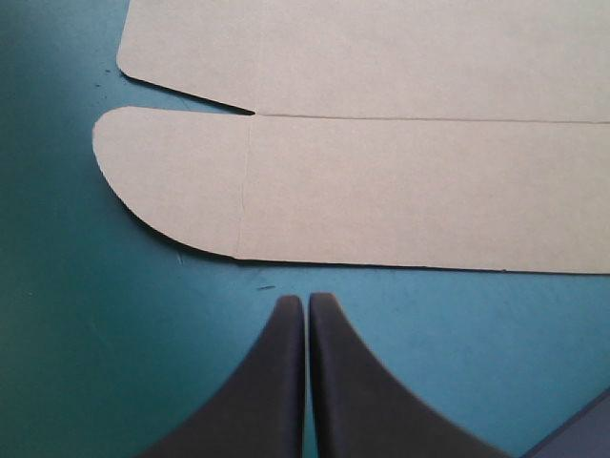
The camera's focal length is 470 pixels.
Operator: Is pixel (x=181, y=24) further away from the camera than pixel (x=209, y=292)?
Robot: yes
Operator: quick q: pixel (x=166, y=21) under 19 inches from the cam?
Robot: yes
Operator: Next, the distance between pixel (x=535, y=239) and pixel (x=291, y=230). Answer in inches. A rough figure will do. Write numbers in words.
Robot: five inches
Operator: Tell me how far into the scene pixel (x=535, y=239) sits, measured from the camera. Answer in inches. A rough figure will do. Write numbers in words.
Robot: ten inches
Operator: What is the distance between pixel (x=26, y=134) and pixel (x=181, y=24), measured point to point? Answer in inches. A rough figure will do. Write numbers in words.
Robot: five inches
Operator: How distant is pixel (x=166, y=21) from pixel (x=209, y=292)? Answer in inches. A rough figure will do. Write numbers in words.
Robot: eight inches
